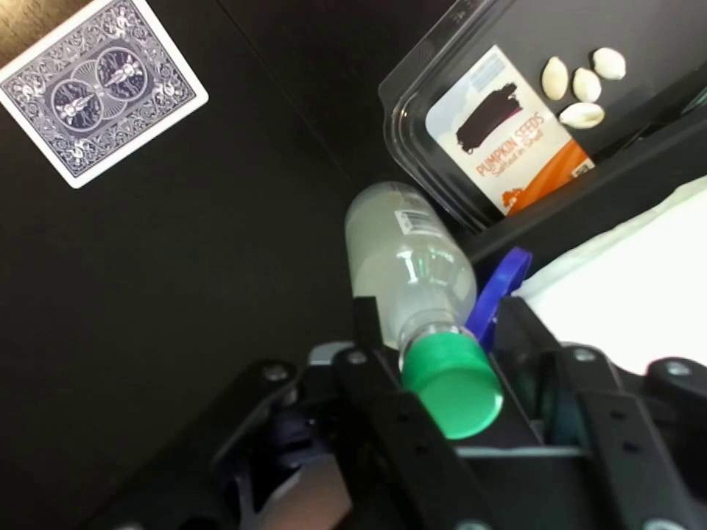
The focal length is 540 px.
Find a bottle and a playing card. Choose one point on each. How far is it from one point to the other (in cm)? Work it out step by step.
Bottle: pixel (410, 267), depth: about 18.7 cm
Playing card: pixel (99, 87), depth: about 26.8 cm
Gap across the image: about 17.0 cm
Depth gap = 26.8 - 18.7 = 8.1 cm
Distance = sqrt(gap across the image^2 + depth gap^2) = sqrt(17.0^2 + 8.1^2) = 18.8 cm
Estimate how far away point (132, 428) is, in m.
0.35
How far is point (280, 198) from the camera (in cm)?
29.2
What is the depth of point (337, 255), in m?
0.31
